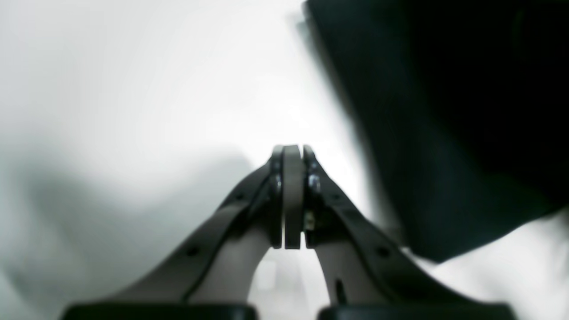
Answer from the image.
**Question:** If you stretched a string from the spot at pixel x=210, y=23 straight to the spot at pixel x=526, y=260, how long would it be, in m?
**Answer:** 0.244

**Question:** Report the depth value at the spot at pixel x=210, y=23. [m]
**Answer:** 0.166

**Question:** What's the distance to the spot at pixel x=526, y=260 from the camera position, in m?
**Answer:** 0.134

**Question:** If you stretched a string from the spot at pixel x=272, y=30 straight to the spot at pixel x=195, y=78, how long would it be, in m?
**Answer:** 0.061

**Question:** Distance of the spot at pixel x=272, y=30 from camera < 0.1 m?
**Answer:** No.

